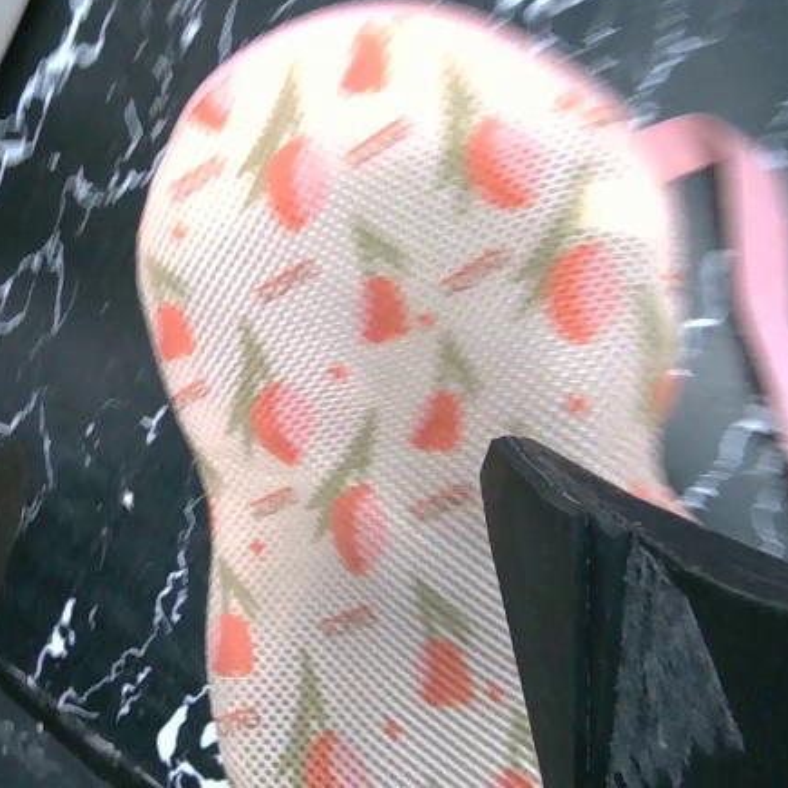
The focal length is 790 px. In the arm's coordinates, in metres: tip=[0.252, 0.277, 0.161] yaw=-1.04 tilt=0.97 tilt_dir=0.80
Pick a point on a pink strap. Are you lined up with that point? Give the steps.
Pink strap: pixel (691, 144)
Spot straight below the gripper: (387, 428)
Offset right in the image ≈ 0.096 m
Offset up in the image ≈ 0.095 m
Image right, in the arm's axes = (cos(yaw), sin(yaw)) = (cos(-1.04), sin(-1.04)) = (0.506, -0.862)
Image up, in the arm's axes = (-sin(yaw), cos(yaw)) = (0.862, 0.506)
Move = offset right × image right + offset up × image up = 0.096 × (0.506, -0.862) + 0.095 × (0.862, 0.506) = (0.130, -0.035) m
Target = tip + move = (0.252, 0.277) + (0.130, -0.035) = (0.382, 0.242) m
Distance to move = √(0.130² + (-0.035)²) = 0.135 m
Lined up (within 0.02 m)? 0.135 ≥ 0.02, so no
